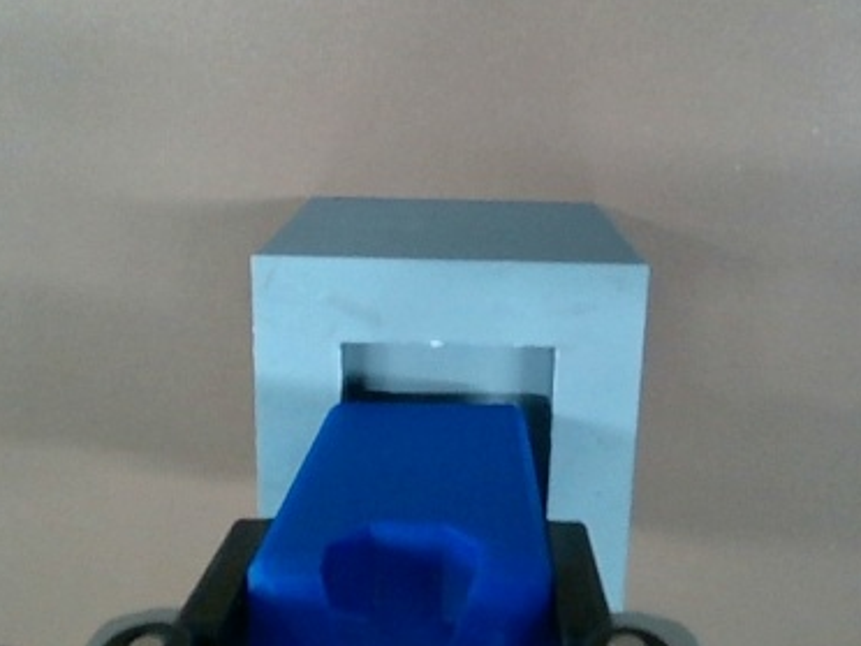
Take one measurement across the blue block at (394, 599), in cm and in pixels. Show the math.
Actual span ≈ 4.3 cm
Edge pixels: (251, 599), (549, 599)
Apparent span = 549 - 251 = 298 px
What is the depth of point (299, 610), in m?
0.128
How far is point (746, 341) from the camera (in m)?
0.292
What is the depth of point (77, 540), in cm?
30.1
